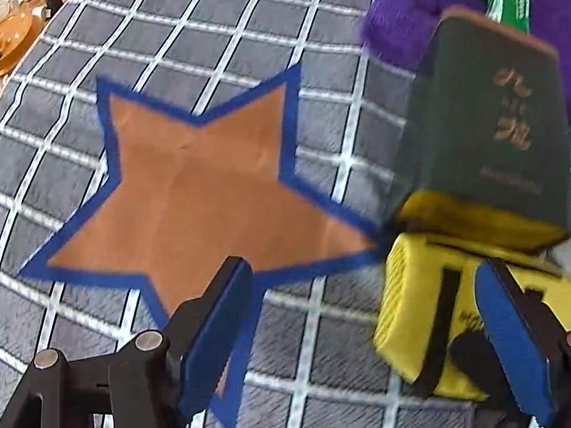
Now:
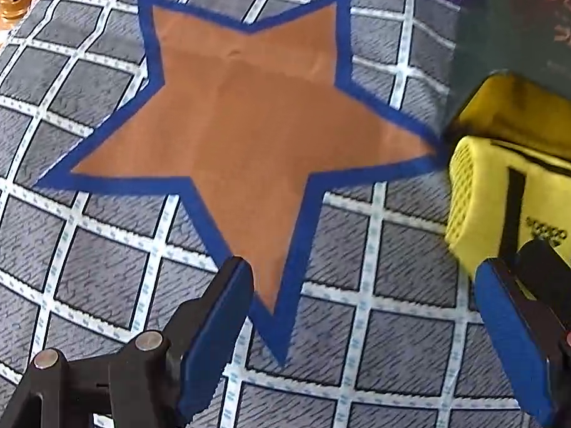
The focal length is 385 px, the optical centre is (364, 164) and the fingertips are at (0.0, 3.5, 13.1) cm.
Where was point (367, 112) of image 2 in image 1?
[309, 207]
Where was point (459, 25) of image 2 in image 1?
[413, 98]
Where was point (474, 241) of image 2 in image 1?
[400, 344]
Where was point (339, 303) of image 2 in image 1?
[277, 390]
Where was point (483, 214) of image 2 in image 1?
[411, 317]
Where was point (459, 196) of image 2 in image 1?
[390, 299]
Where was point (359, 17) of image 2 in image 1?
[307, 100]
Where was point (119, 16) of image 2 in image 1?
[79, 106]
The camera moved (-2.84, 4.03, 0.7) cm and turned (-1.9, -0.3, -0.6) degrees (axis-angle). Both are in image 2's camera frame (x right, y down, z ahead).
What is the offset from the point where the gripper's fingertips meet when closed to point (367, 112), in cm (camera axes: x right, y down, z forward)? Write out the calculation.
In image 1: (309, 207)
Lens distortion: small
Without the rotation = (309, 207) rotated by (1.9, 0.3, 0.6) degrees = (311, 194)
Disparity in y = 194 - 112 = 82 px
Pixels from centre = 194 - 164 = 30 px
Depth = (focal length * move down - pixels from centre * move ahead) / disparity = (385 * 4.03 - 30 * 0.7) / 82 = (1551.55 - 21) / 82 = 1530.55 / 82 = 18.7 cm
Right of the camera = (x - centre x) * depth / focal length = (367 - 364) * 18.7 / 385 = 0.1 cm
Down from the camera = (y - centre y) * depth / focal length = (112 - 164) * 18.7 / 385 = -2.5 cm
Offset = (right, down, depth) - fingertips = (0.1, -2.5, 18.7) - (0.0, 3.5, 13.1) = (0.1, -6.0, 5.6) cm
Would closing now pinch that exact spot? no
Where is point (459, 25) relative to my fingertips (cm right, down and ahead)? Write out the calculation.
In image 1: (413, 98)
Lens distortion: too large to triangulate
Estimated depth ≈ 22.1 cm
Right of the camera ≈ 5.9 cm
Down from the camera ≈ -8.6 cm
Offset = (right, down, depth) - fingertips = (5.9, -8.6, 22.1) - (0.0, 3.5, 13.1) = (5.9, -12.1, 9.0) cm
Would closing now pinch that exact spot? no
